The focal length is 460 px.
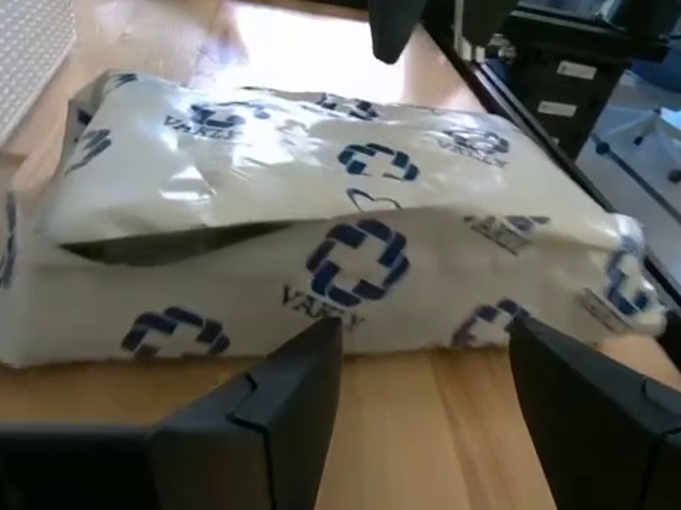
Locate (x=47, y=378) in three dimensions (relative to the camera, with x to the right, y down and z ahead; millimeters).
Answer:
(-71, 30, 115)

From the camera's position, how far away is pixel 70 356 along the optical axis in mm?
112

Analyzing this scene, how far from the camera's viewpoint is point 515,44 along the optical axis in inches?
18.11

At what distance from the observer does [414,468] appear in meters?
0.11

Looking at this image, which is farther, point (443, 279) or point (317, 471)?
point (443, 279)

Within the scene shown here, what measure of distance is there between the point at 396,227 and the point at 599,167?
2.38 m

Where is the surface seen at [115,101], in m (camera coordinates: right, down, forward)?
(-0.062, -0.043, 0.131)

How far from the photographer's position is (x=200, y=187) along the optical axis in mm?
104

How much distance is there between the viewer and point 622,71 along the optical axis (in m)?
0.49

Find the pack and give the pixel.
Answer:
[336,213]

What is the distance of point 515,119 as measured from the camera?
0.30m

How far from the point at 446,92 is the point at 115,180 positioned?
0.891ft

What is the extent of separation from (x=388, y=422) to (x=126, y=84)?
0.407 feet

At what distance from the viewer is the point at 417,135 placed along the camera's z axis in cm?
14.9

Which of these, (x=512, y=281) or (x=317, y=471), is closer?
(x=317, y=471)

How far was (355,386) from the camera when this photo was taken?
0.421 ft

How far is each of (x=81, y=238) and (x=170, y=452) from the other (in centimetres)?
6.9

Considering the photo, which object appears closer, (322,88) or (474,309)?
(474,309)
